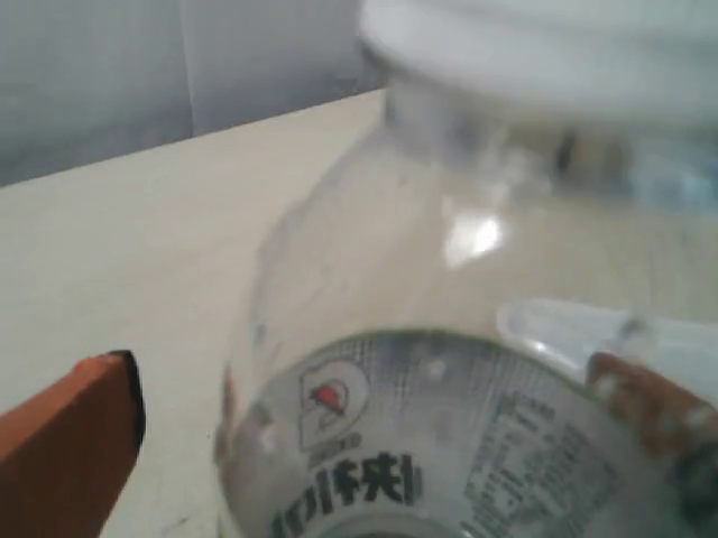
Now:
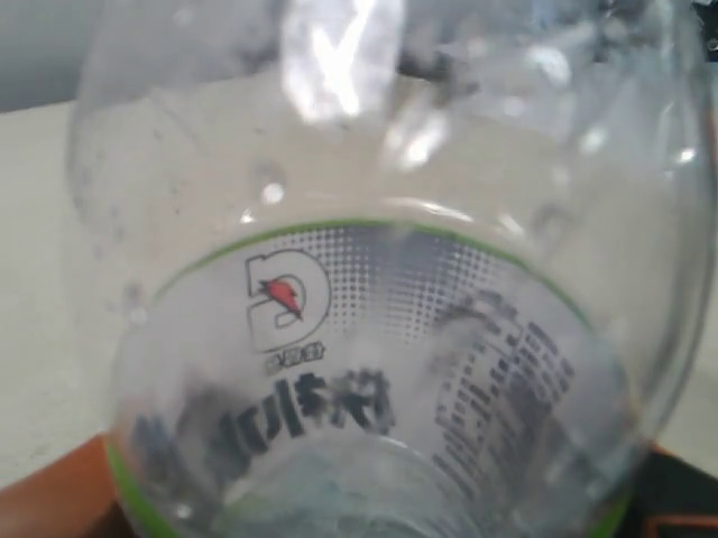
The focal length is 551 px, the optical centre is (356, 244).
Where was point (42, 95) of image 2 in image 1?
[313, 92]
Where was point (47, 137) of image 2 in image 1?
[336, 125]
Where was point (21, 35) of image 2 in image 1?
[307, 42]
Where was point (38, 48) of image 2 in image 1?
[316, 53]
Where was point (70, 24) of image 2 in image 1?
[339, 31]
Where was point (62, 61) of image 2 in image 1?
[330, 63]
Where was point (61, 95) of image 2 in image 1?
[325, 92]
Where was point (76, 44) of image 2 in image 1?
[341, 48]
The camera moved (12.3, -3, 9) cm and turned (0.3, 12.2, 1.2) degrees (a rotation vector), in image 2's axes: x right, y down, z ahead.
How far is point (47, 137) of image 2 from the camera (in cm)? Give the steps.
Same point in image 1: (336, 125)
Lens distortion: small
With the camera's turn undone = (336, 125) rotated by (-0.3, -12.2, -1.2) degrees = (213, 126)
Parallax in x = 213 − 47 = 166 px
Pixels from centre = 213 − 356 = -143 px
Depth = (focal length × move right − pixels from centre × move ahead) ÷ parallax = (551 × 12.3 − (-143) × 9) ÷ 166 = (6777.3 − (-1287)) ÷ 166 = 8064.3 ÷ 166 = 48.6 cm
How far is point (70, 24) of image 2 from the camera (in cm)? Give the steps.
Same point in image 1: (339, 31)
Lens distortion: small
With the camera's turn undone = (339, 31) rotated by (-0.3, -12.2, -1.2) degrees = (214, 29)
Parallax in x = 214 − 70 = 144 px
Pixels from centre = 214 − 356 = -142 px
Depth = (focal length × move right − pixels from centre × move ahead) ÷ parallax = (551 × 12.3 − (-142) × 9) ÷ 144 = (6777.3 − (-1278)) ÷ 144 = 8055.3 ÷ 144 = 55.9 cm
